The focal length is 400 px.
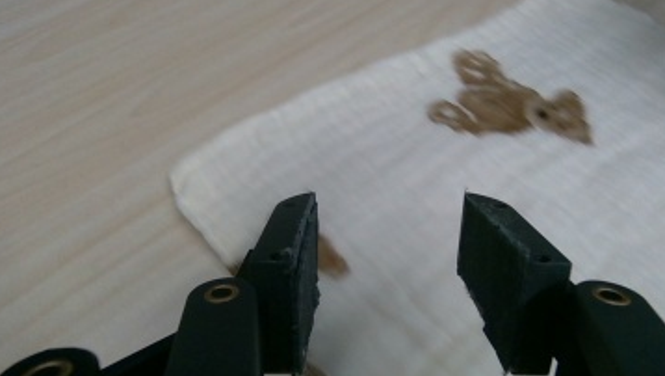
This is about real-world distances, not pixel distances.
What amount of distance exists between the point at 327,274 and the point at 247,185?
0.177ft

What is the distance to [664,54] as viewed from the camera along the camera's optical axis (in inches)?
8.96

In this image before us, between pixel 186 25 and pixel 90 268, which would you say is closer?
pixel 90 268

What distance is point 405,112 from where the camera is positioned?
20.1cm

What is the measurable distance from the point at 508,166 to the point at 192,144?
0.147m

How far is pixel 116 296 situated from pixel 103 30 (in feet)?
0.519

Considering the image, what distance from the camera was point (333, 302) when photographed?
0.493 ft

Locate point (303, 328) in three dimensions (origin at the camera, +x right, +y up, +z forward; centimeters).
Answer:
(-0.6, -2.8, 8.1)

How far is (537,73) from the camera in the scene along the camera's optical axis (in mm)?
218

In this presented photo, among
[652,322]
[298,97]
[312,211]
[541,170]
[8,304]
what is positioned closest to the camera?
[652,322]

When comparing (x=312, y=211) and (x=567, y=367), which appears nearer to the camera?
(x=567, y=367)

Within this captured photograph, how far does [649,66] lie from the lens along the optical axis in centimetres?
22.2

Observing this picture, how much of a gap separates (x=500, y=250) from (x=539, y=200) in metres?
0.111

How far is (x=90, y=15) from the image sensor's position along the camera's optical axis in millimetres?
240

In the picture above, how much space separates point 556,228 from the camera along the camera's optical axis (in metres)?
0.167

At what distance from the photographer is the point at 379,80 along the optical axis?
213mm

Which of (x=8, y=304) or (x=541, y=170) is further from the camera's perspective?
(x=541, y=170)

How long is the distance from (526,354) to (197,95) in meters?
0.186

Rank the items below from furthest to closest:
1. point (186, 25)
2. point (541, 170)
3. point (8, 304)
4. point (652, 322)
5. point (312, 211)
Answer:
point (186, 25), point (541, 170), point (8, 304), point (312, 211), point (652, 322)

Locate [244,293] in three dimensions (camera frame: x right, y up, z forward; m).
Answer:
(-0.015, -0.018, 0.071)

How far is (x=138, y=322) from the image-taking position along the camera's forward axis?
5.79 inches

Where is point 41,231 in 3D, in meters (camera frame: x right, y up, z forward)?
(-0.117, -0.018, 0.167)

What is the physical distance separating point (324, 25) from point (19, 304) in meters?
0.195
